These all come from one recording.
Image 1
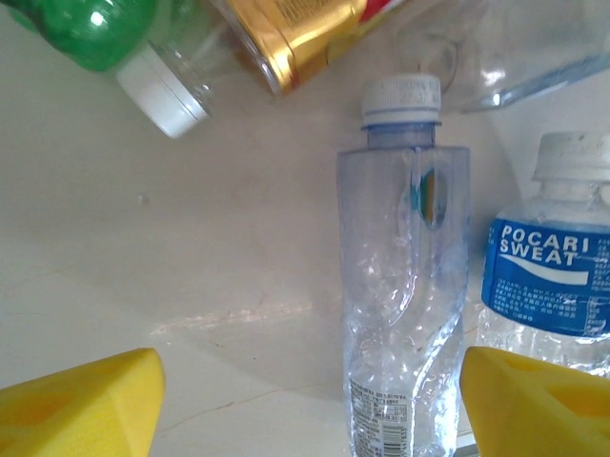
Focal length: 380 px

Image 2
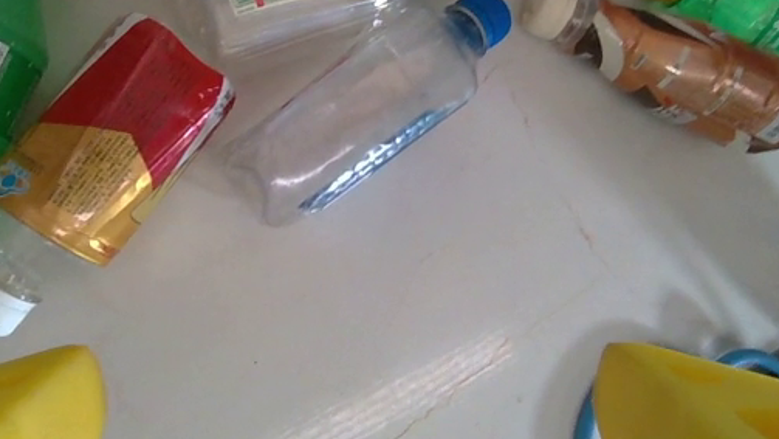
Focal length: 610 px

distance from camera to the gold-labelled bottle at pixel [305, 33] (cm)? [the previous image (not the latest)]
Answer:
12 centimeters
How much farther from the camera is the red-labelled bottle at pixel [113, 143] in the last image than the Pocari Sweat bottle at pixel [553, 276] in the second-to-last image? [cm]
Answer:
7 centimeters
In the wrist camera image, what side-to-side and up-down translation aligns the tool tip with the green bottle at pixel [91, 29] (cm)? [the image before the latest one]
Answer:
left: 7 centimeters; up: 8 centimeters
